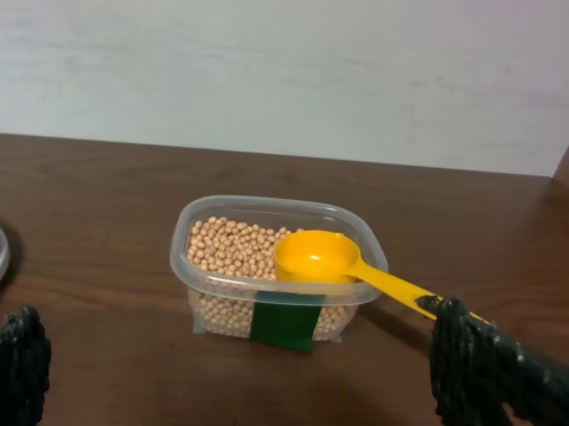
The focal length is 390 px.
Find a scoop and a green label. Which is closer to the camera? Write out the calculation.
Scoop: pixel (323, 256), depth ≈ 31.7 cm
Green label: pixel (286, 324), depth ≈ 28.2 cm
Comparison: 28.2 < 31.7
Closer to the camera: green label
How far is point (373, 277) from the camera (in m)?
0.260
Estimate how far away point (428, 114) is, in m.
0.605
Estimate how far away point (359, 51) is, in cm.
55.3
